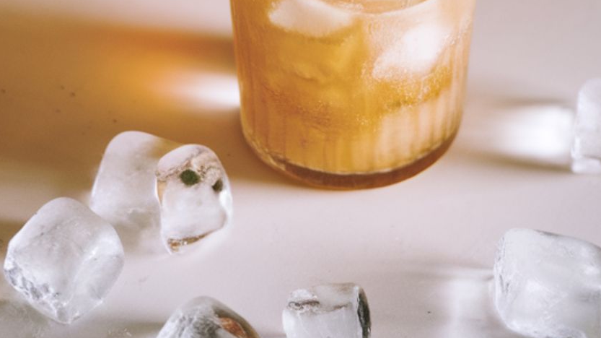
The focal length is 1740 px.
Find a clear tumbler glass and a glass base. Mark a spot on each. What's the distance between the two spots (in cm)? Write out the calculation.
Clear tumbler glass: at (353, 31), depth ≈ 51.3 cm
Glass base: at (353, 177), depth ≈ 54.8 cm
Gap in the image plane ≈ 4.8 cm
Depth gap = 54.8 - 51.3 = 3.5 cm
Distance = √(gap in the image plane² + depth gap²) = √(4.8² + 3.5²) = 5.9 cm
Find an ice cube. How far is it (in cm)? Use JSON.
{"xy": [64, 259], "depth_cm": 50.9}
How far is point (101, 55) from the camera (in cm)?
60.4
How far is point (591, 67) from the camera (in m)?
0.593
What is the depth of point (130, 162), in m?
0.548
